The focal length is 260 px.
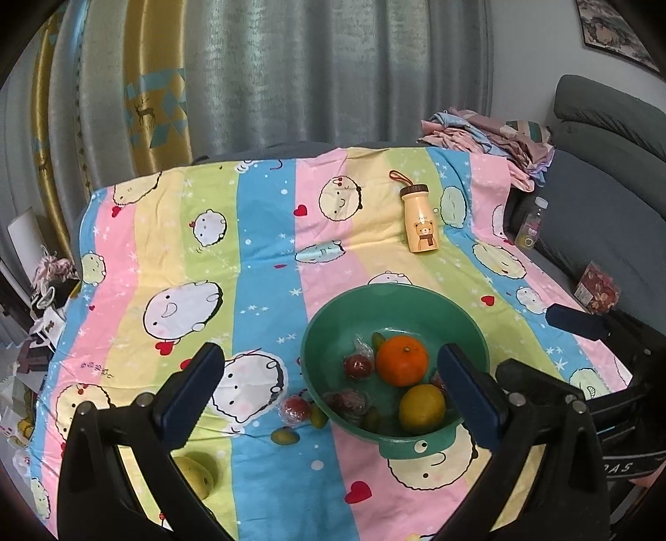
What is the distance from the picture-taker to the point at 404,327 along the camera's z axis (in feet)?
1.130

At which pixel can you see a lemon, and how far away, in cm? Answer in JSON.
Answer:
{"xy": [421, 407], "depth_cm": 22.2}

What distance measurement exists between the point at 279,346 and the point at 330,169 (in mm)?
352

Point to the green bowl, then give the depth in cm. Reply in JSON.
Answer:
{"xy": [346, 306], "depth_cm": 32.2}

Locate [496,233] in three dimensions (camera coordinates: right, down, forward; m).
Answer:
(0.472, -0.112, 0.628)

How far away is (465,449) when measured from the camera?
0.677 ft

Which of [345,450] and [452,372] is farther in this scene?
[345,450]

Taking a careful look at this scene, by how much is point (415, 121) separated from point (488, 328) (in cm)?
95.1

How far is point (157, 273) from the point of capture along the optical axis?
46.1 centimetres

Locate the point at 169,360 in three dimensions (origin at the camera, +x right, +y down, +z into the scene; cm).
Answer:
(-25.0, 13.4, 31.2)

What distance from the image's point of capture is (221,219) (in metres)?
0.475

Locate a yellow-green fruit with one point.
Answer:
(196, 472)

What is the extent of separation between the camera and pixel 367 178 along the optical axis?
1.719 ft

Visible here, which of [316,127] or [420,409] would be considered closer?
[420,409]

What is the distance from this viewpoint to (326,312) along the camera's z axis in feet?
0.993

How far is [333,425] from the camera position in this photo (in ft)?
0.835

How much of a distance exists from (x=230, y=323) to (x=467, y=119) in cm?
91.3

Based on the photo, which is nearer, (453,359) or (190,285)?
(453,359)

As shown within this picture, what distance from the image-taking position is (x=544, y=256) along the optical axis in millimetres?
569

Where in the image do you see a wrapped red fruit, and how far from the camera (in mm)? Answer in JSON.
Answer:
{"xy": [296, 410], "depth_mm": 245}

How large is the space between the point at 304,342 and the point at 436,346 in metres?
0.183

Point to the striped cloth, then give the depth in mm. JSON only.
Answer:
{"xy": [267, 233], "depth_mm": 511}
